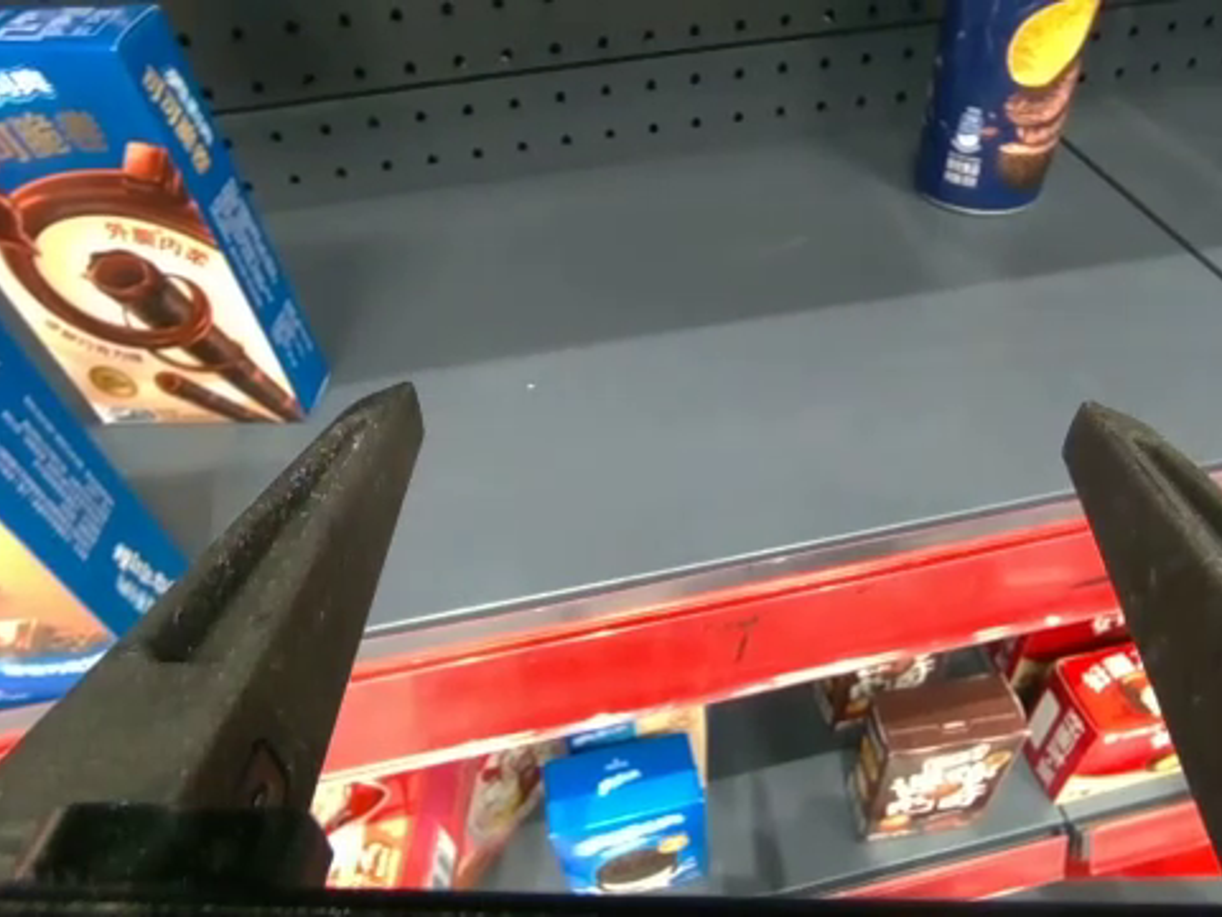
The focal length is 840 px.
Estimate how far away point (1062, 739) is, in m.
0.581
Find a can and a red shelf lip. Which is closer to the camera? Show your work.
Can: at (1014, 39), depth ≈ 35.2 cm
Red shelf lip: at (469, 686), depth ≈ 27.1 cm
Compare the depths: 27.1 < 35.2
Answer: red shelf lip
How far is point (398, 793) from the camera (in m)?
0.408
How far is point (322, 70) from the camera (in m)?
0.410
